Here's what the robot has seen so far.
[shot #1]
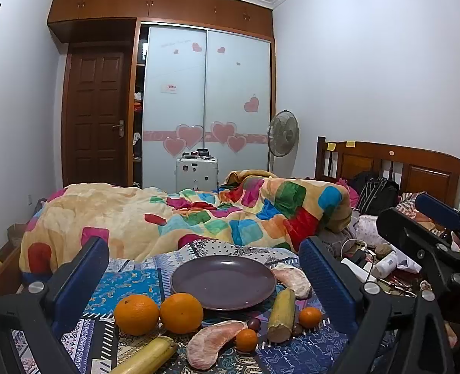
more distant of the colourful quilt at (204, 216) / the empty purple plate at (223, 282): colourful quilt
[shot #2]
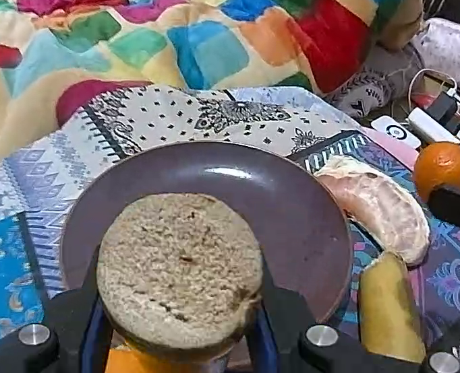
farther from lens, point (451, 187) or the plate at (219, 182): plate at (219, 182)
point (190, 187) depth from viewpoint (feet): 1.1
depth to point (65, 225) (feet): 0.9
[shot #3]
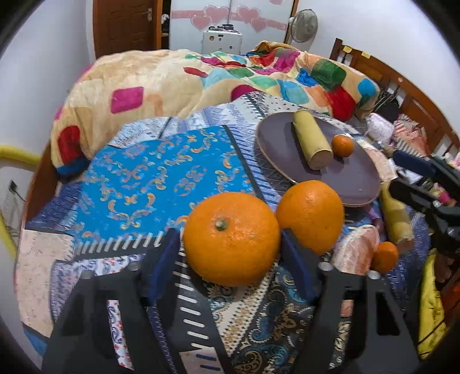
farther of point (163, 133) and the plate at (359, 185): point (163, 133)
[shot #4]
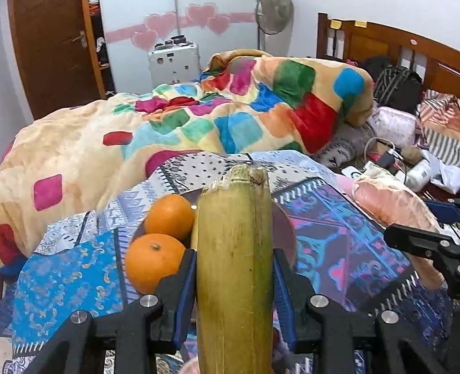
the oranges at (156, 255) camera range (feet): 0.7
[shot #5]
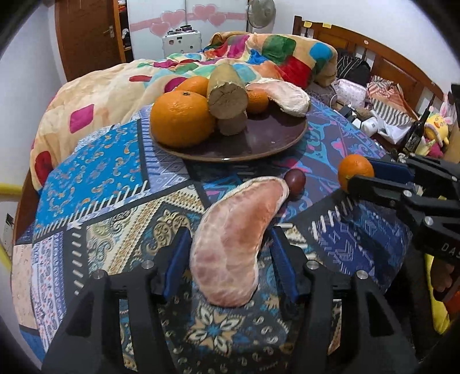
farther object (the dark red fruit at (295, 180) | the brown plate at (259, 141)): brown plate
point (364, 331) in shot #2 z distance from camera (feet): 0.7
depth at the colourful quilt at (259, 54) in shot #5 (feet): 2.0
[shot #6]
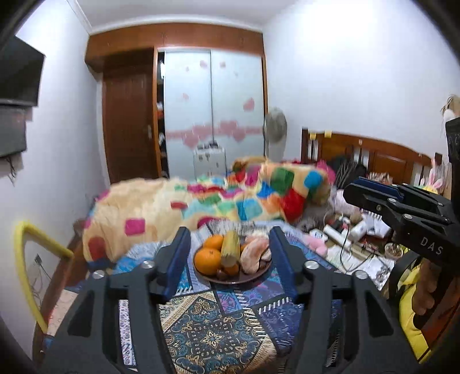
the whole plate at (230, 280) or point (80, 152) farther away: point (80, 152)
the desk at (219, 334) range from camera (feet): 0.7
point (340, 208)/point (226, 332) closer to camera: point (226, 332)
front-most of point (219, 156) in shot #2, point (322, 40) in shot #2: point (219, 156) in shot #2
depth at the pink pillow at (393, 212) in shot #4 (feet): 0.5
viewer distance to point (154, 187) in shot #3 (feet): 0.6
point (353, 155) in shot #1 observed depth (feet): 5.1
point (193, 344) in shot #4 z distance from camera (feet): 0.6
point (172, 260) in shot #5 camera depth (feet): 0.3
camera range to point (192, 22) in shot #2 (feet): 2.1
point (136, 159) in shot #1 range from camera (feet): 7.0
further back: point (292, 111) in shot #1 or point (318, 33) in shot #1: point (292, 111) in shot #1
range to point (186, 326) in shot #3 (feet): 0.3
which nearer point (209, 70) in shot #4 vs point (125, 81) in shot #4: point (209, 70) in shot #4
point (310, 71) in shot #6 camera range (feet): 4.8
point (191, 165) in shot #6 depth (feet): 7.3
